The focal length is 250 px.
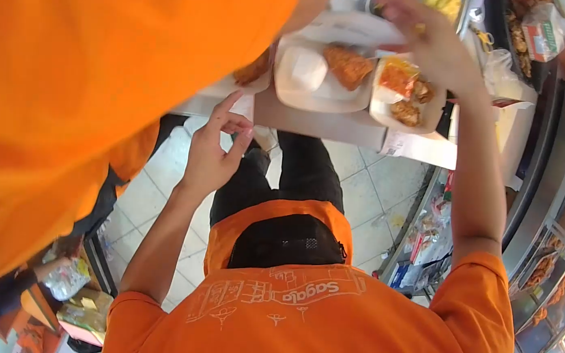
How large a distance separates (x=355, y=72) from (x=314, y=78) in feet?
0.260

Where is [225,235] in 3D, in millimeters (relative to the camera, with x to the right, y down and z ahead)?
(-125, 132, 536)

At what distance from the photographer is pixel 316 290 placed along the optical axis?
28.2 centimetres

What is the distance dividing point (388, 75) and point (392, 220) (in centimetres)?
147.4

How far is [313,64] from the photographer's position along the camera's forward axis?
40.9cm

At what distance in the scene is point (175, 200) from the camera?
354mm

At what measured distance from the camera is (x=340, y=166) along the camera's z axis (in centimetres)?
147.7

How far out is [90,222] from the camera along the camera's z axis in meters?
0.377

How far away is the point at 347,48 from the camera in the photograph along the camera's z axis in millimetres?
434

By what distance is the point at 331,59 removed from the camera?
0.407m

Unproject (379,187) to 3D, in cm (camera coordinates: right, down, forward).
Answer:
(62.9, 7.4, 153.4)

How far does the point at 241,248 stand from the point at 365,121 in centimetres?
35.6

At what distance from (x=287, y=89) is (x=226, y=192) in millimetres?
389

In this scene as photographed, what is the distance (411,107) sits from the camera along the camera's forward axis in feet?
1.592

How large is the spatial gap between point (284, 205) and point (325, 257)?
0.184m

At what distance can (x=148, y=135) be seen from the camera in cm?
47.8

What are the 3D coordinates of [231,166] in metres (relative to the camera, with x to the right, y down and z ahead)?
(-0.072, -0.014, 0.347)
